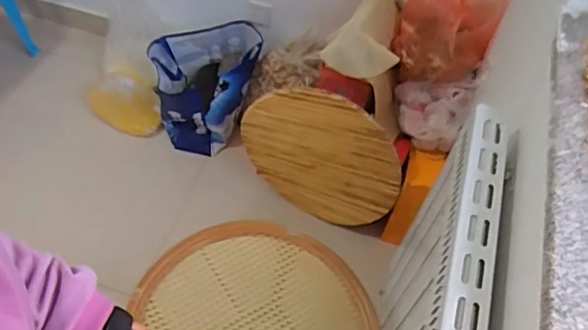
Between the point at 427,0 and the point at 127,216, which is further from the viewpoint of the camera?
the point at 127,216

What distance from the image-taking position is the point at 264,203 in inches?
69.36

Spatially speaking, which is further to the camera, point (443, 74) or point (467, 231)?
point (443, 74)

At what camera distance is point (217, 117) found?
5.549ft

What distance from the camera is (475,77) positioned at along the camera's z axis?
4.774 feet

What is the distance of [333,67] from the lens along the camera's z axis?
56.97 inches

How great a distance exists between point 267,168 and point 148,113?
1.521 feet

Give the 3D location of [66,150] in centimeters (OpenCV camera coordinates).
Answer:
(-81.2, -5.1, 187.4)

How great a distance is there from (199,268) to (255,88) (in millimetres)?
816

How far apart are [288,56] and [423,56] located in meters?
0.420

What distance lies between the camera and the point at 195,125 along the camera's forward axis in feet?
5.647

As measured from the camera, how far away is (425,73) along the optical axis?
152.1 centimetres

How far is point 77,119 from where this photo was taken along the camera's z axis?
1.865 m

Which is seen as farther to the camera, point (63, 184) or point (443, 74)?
point (63, 184)

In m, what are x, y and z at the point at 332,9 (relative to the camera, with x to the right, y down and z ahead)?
(0.118, -0.489, 1.712)

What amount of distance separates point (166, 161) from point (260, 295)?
35.71 inches

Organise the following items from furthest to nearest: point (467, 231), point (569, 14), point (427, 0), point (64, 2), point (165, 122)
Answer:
point (64, 2)
point (165, 122)
point (427, 0)
point (569, 14)
point (467, 231)

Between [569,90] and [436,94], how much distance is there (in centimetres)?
67.3

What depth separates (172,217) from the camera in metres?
1.784

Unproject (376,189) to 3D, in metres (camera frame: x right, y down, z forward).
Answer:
(0.221, 0.067, 1.468)

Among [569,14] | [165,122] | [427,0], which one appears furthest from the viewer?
[165,122]

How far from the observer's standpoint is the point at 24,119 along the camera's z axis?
76.06 inches

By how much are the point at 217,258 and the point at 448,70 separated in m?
0.848
